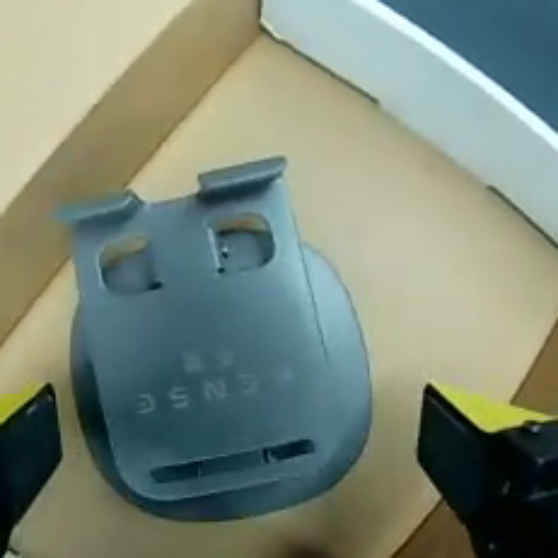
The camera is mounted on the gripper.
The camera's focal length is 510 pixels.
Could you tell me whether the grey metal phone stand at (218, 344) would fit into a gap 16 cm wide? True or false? true
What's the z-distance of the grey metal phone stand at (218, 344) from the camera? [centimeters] 12.4
